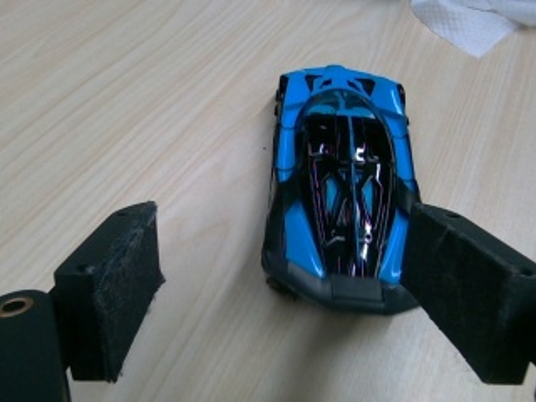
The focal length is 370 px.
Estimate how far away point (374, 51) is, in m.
0.249
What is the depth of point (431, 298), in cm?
8.6
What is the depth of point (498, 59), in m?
0.243
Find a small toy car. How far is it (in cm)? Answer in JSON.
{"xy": [344, 193], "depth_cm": 14.7}
